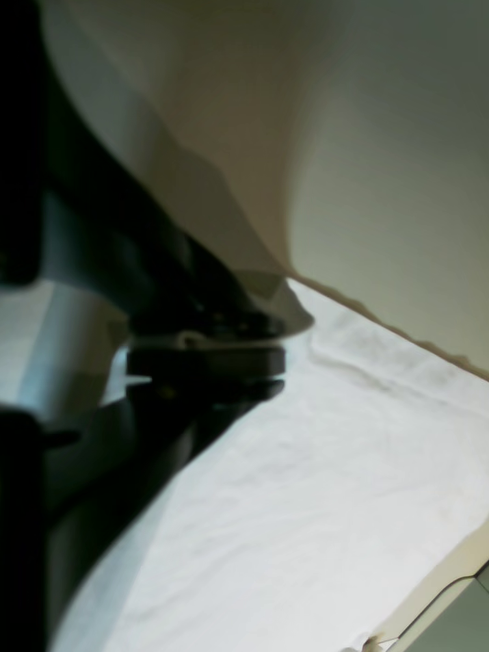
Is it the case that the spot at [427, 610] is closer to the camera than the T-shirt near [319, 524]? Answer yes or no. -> no
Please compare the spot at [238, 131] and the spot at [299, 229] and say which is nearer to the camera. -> spot at [238, 131]
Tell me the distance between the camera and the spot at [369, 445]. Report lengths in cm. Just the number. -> 26.8
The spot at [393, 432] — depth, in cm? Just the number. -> 27.3
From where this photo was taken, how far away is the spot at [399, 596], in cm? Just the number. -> 41.6
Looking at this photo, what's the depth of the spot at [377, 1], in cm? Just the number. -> 15.4
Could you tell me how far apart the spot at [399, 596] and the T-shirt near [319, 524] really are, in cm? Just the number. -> 23.9
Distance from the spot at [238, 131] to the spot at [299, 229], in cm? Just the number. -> 4.9
